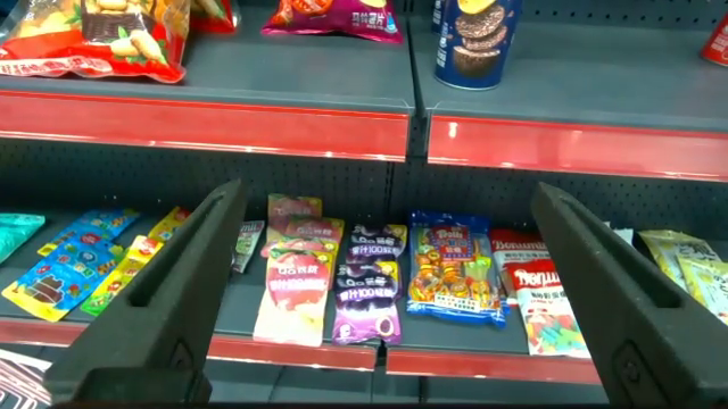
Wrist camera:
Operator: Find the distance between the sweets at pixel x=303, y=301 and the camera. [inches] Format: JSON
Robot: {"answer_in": 24.3}
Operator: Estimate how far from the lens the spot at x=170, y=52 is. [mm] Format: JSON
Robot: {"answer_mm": 331}
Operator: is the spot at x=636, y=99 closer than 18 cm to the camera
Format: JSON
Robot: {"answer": false}
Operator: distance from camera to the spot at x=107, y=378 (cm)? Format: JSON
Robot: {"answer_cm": 6.3}
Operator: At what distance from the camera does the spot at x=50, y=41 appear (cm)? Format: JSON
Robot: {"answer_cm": 32.5}
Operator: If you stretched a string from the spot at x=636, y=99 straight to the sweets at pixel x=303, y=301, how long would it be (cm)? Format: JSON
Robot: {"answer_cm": 51.8}
